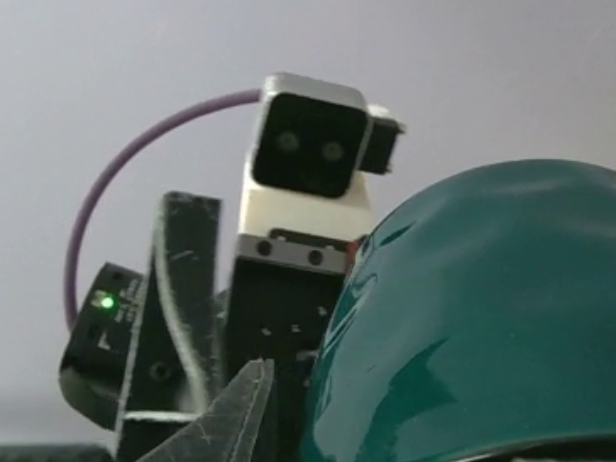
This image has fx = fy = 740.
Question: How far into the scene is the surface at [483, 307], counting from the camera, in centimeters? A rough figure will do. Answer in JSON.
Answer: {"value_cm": 9}

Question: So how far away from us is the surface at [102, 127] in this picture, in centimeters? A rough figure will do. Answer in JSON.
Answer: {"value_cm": 79}

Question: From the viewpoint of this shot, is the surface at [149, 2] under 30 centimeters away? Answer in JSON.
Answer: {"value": false}

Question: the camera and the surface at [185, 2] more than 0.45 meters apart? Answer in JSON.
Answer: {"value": true}

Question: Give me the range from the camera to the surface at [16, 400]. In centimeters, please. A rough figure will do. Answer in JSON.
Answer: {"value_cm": 84}

